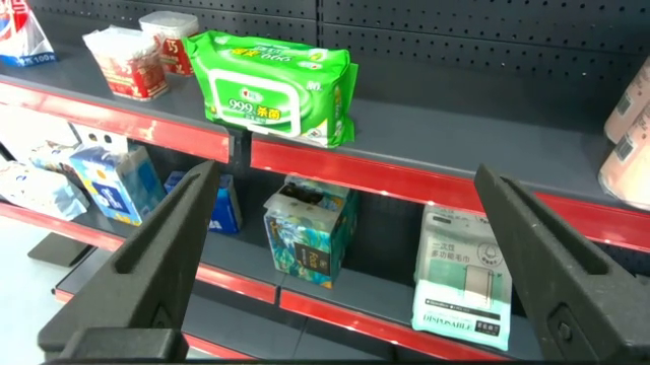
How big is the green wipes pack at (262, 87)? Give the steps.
Physical size ≈ 18.5 cm
Edge pixels: (197, 78), (351, 100)
Size in pixels = sqrt((351 - 197)^2 + (100 - 78)^2) = 156 px
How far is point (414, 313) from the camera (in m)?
0.64
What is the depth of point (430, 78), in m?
0.56
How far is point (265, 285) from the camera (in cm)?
71.4
